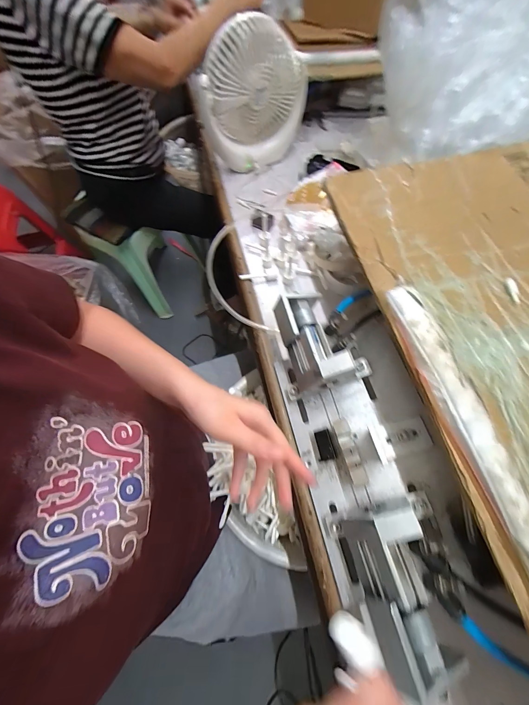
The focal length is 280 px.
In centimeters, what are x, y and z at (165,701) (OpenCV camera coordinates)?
(-28.7, 102.1, 86.3)

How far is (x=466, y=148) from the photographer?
38.6 cm

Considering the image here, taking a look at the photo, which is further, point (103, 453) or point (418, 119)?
point (418, 119)

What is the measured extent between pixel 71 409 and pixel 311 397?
260mm

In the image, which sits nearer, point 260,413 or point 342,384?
point 260,413

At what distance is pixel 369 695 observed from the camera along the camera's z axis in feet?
0.56

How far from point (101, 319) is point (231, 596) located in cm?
43.8

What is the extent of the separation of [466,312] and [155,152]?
3.140ft

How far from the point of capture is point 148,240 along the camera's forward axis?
950 mm

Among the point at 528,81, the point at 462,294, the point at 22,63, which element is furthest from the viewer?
the point at 22,63

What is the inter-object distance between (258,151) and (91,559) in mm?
678

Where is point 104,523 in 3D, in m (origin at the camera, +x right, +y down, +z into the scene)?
(-0.119, 0.127, 0.217)

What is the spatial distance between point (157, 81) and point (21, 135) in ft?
3.58

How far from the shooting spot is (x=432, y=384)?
0.24 meters

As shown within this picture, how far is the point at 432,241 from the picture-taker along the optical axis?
0.32m

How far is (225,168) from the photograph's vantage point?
589 mm

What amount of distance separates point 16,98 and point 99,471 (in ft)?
6.73

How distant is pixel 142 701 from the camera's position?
2.842 ft

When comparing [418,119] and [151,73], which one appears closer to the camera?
[418,119]

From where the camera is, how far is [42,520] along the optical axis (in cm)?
19.1

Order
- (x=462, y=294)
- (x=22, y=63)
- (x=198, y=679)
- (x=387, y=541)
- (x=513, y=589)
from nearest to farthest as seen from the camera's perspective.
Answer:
(x=513, y=589) < (x=387, y=541) < (x=462, y=294) < (x=22, y=63) < (x=198, y=679)

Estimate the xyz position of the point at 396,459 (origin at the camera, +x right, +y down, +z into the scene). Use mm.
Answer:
(151, 120, 313)

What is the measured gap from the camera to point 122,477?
0.24 metres
